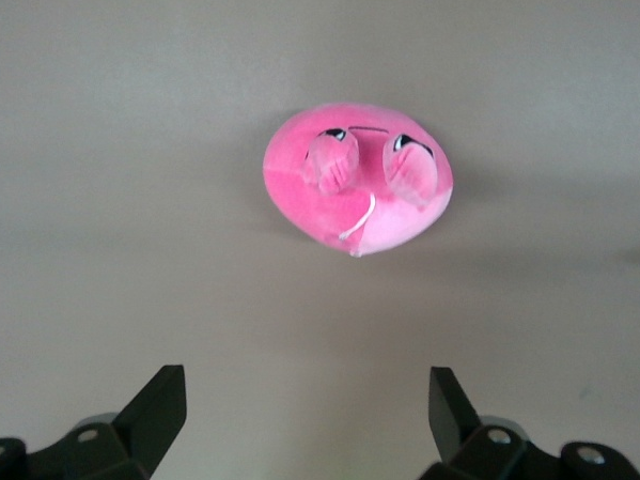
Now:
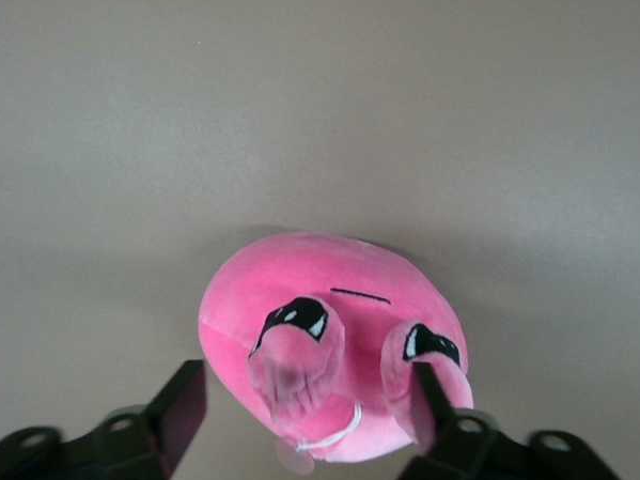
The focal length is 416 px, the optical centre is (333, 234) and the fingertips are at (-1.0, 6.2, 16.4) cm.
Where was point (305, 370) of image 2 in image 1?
[334, 154]
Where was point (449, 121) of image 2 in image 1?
[433, 7]
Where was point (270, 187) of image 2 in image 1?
[300, 79]
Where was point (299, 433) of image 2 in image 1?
[339, 229]
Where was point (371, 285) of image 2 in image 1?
[375, 123]
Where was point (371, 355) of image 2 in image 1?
[377, 163]
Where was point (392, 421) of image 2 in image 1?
[394, 204]
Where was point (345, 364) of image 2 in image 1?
[361, 168]
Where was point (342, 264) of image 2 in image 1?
[355, 112]
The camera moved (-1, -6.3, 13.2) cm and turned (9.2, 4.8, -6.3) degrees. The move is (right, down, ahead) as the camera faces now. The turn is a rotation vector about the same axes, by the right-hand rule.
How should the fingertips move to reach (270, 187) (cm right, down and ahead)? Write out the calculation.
Match in image 1: (300, 79)
Lens distortion: small
Corrected for the turn = (300, 79) rotated by (-9.2, -4.8, 6.3) degrees = (280, 146)
Disparity in y = 146 - 187 = -41 px
Pixels from centre = 146 - 234 = -88 px
Depth = (focal length * move down - pixels from centre * move ahead) / disparity = (416 * (-6.3) - (-88) * 13.2) / (-41) = (-2620.8 - (-1161.6)) / (-41) = -1459.2 / (-41) = 35.6 cm
Right of the camera = (x - centre x) * depth / focal length = (270 - 333) * 35.6 / 416 = -5.4 cm
Down from the camera = (y - centre y) * depth / focal length = (187 - 234) * 35.6 / 416 = -4.0 cm
Offset = (right, down, depth) - fingertips = (-5.4, -4.0, 35.6) - (-1.0, 6.2, 16.4) = (-4.4, -10.2, 19.2) cm
Between the fingers? no
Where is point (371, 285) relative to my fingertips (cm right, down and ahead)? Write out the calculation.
Match in image 1: (375, 123)
Lens distortion: small
Corrected for the turn = (375, 123) rotated by (-9.2, -4.8, 6.3) degrees = (347, 196)
Disparity in y = 196 - 285 = -89 px
Pixels from centre = 196 - 234 = -38 px
Depth = (focal length * move down - pixels from centre * move ahead) / disparity = (416 * (-6.3) - (-38) * 13.2) / (-89) = (-2620.8 - (-501.6)) / (-89) = -2119.2 / (-89) = 23.8 cm
Right of the camera = (x - centre x) * depth / focal length = (371 - 333) * 23.8 / 416 = 2.2 cm
Down from the camera = (y - centre y) * depth / focal length = (285 - 234) * 23.8 / 416 = 2.9 cm
Offset = (right, down, depth) - fingertips = (2.2, 2.9, 23.8) - (-1.0, 6.2, 16.4) = (3.2, -3.3, 7.4) cm
Between the fingers? no
